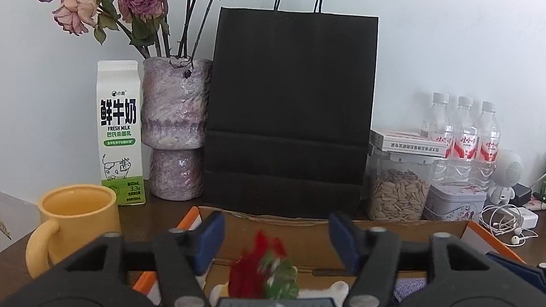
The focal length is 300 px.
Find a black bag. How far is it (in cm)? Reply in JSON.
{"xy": [293, 84], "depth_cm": 44.5}
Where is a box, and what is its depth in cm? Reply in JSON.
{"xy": [118, 77], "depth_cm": 40.8}
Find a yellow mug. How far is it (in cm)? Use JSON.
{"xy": [71, 207], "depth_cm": 28.8}
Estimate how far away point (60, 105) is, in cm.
58.3
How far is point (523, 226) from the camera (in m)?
0.40
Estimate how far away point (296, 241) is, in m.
0.31
